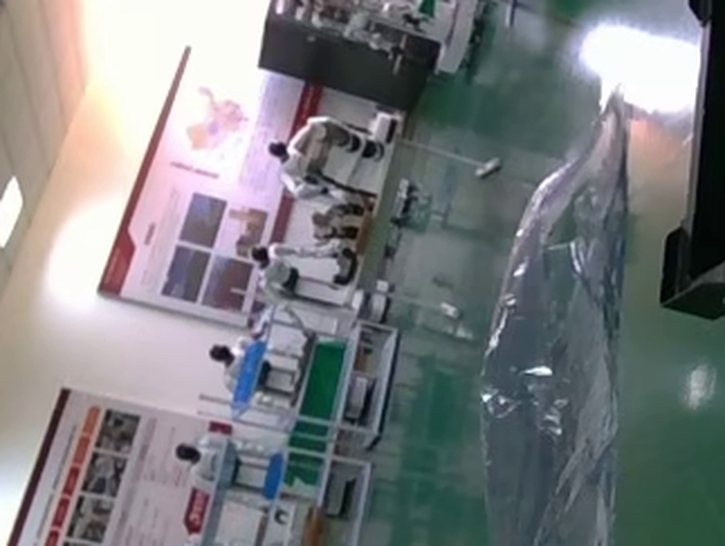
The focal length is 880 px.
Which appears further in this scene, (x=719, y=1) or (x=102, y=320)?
(x=102, y=320)

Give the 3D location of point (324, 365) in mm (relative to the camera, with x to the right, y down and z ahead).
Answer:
(-282, 723, 6998)

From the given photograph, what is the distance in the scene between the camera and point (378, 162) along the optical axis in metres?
5.02

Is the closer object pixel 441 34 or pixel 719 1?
pixel 719 1

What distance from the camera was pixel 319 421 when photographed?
266.33 inches

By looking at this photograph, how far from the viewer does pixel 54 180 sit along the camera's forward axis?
8681 mm

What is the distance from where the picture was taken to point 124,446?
800.8 centimetres

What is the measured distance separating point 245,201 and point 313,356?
2.42 meters

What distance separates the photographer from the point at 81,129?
886.9 centimetres

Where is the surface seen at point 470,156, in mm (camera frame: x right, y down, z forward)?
(781, -835, 6303)

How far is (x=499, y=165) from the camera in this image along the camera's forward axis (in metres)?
5.39

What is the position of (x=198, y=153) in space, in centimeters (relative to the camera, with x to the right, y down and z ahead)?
(-157.5, -116.2, 893.8)

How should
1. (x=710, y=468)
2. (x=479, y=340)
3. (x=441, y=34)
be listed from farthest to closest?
1. (x=441, y=34)
2. (x=479, y=340)
3. (x=710, y=468)

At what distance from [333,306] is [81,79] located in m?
3.55

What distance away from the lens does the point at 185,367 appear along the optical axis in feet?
27.26

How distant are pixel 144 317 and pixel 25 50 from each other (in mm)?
2488

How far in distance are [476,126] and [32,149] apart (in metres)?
4.05

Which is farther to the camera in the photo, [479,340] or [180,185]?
[180,185]

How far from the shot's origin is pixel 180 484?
797.7 centimetres

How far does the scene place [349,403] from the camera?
7.13m

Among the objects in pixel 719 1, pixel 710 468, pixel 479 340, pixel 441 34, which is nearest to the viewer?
pixel 719 1

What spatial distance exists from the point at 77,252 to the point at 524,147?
503.3 centimetres

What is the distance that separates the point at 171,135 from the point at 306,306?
2.49m
